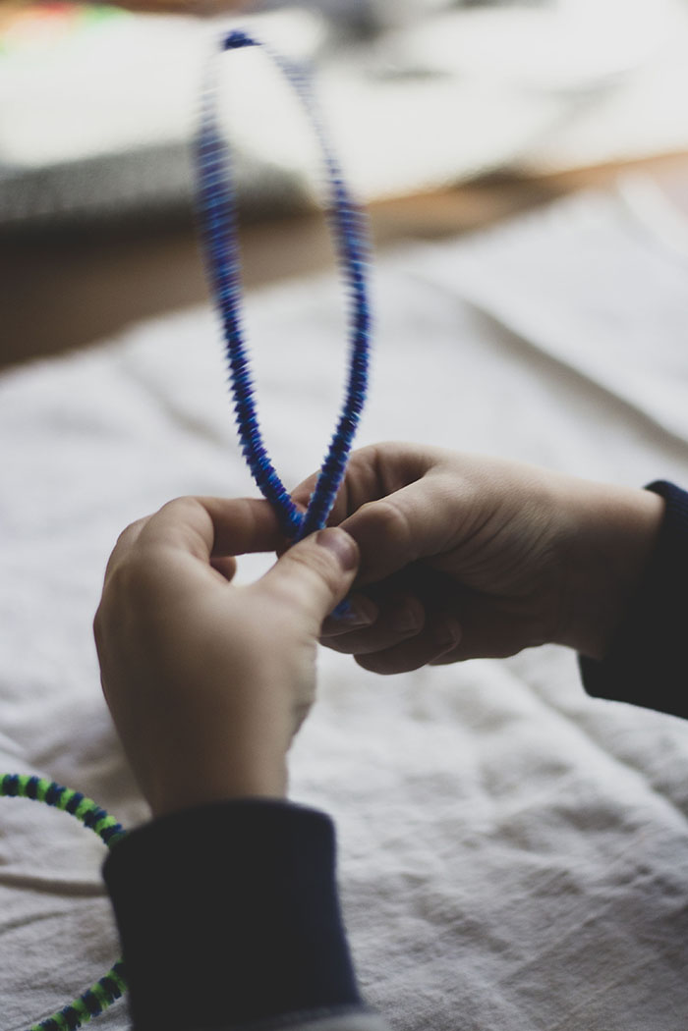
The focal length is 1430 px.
In this picture, how far from the camera is the blue pipe cleaner at pixel <229, 299>, in centimetres? Answer: 34.8
